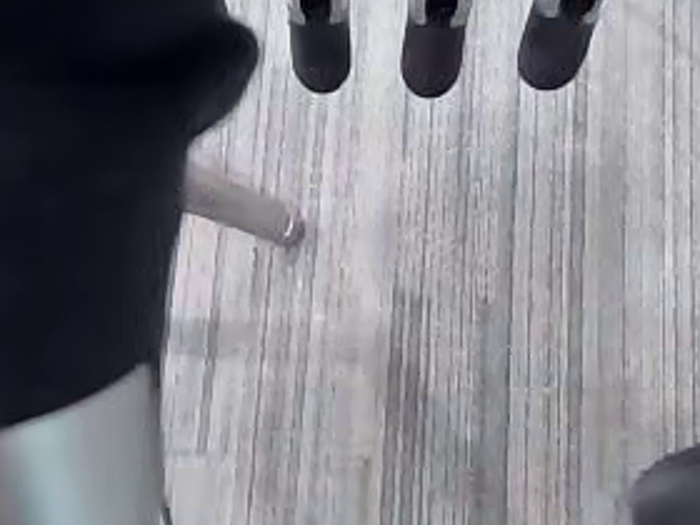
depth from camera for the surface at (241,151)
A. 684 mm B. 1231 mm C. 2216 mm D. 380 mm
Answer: A
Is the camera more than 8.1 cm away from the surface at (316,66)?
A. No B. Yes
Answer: B
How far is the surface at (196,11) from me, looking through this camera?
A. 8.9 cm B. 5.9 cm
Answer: B
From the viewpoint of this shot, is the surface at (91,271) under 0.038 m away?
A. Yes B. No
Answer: B
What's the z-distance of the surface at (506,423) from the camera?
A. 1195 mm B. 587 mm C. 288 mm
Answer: B
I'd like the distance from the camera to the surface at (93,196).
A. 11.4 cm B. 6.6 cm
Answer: B
